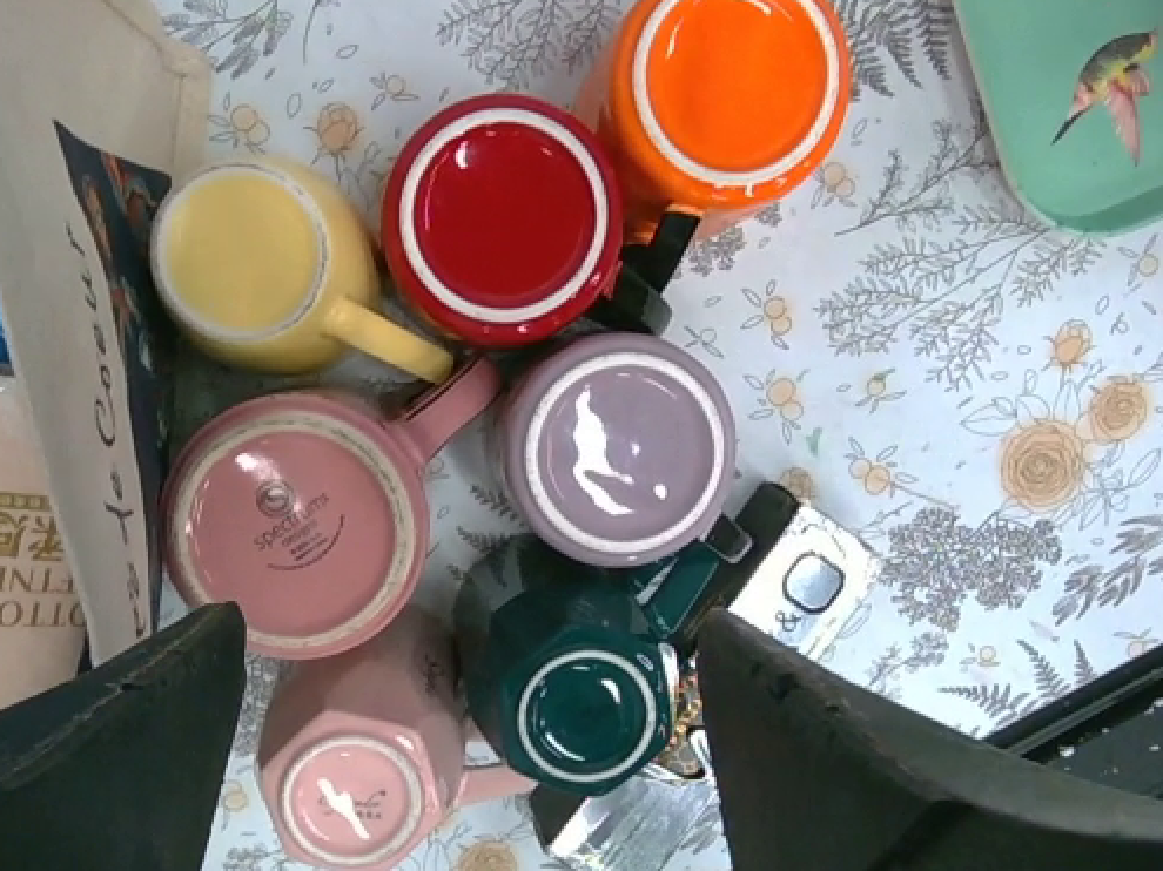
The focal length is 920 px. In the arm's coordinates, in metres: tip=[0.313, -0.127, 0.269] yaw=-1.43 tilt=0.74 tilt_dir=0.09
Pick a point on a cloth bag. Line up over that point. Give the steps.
Cloth bag: at (74, 106)
Where the gripper would land: (439, 474)
Error right in the picture ≈ -0.105 m
Error up in the picture ≈ 0.115 m
Picture right, in the arm's axes = (cos(yaw), sin(yaw)) = (cos(-1.43), sin(-1.43)) = (0.140, -0.990)
Picture up, in the arm's axes = (-sin(yaw), cos(yaw)) = (0.990, 0.140)
Move = error right × picture right + error up × picture up = -0.105 × (0.140, -0.990) + 0.115 × (0.990, 0.140) = (0.099, 0.120) m
Goal = tip + move = (0.313, -0.127) + (0.099, 0.120) = (0.412, -0.007) m
Length of the move = √(0.099² + 0.120²) = 0.156 m
Lined up before the move (within 0.02 m)? 0.156 ≥ 0.02, so no
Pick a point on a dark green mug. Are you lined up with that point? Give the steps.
Dark green mug: at (569, 646)
Where the gripper would land: (439, 474)
Error right in the picture ≈ 0.042 m
Error up in the picture ≈ -0.045 m
Picture right, in the arm's axes = (cos(yaw), sin(yaw)) = (cos(-1.43), sin(-1.43)) = (0.140, -0.990)
Picture up, in the arm's axes = (-sin(yaw), cos(yaw)) = (0.990, 0.140)
Move = error right × picture right + error up × picture up = 0.042 × (0.140, -0.990) + (-0.045) × (0.990, 0.140) = (-0.039, -0.048) m
Goal = tip + move = (0.313, -0.127) + (-0.039, -0.048) = (0.274, -0.175) m
Length of the move = √((-0.039)² + (-0.048)²) = 0.062 m
Lined up (within 0.02 m)? 0.062 ≥ 0.02, so no
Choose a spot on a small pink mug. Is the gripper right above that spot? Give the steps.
Small pink mug: at (365, 766)
Where the gripper would land: (439, 474)
Error right in the picture ≈ -0.026 m
Error up in the picture ≈ -0.087 m
Picture right, in the arm's axes = (cos(yaw), sin(yaw)) = (cos(-1.43), sin(-1.43)) = (0.140, -0.990)
Picture up, in the arm's axes = (-sin(yaw), cos(yaw)) = (0.990, 0.140)
Move = error right × picture right + error up × picture up = -0.026 × (0.140, -0.990) + (-0.087) × (0.990, 0.140) = (-0.090, 0.014) m
Goal = tip + move = (0.313, -0.127) + (-0.090, 0.014) = (0.223, -0.113) m
Length of the move = √((-0.090)² + 0.014²) = 0.091 m
Lined up (within 0.02 m)? 0.091 ≥ 0.02, so no
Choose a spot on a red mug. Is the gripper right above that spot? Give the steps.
Red mug: at (501, 235)
Where the gripper would land: (439, 474)
Error right in the picture ≈ 0.019 m
Error up in the picture ≈ 0.089 m
Picture right, in the arm's axes = (cos(yaw), sin(yaw)) = (cos(-1.43), sin(-1.43)) = (0.140, -0.990)
Picture up, in the arm's axes = (-sin(yaw), cos(yaw)) = (0.990, 0.140)
Move = error right × picture right + error up × picture up = 0.019 × (0.140, -0.990) + 0.089 × (0.990, 0.140) = (0.091, -0.006) m
Goal = tip + move = (0.313, -0.127) + (0.091, -0.006) = (0.404, -0.133) m
Length of the move = √(0.091² + (-0.006)²) = 0.091 m
Lined up (within 0.02 m)? 0.091 ≥ 0.02, so no
